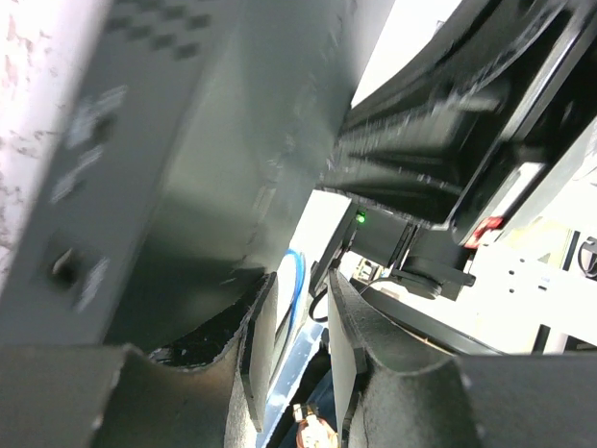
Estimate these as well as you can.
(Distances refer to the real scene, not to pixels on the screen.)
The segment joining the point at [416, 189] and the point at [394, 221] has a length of 27.2 cm.
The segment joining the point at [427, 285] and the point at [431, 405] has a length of 38.3 cm.
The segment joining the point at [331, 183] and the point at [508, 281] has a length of 29.0 cm.
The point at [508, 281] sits 36.8 cm from the camera.
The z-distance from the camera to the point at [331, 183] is 16.4 cm.
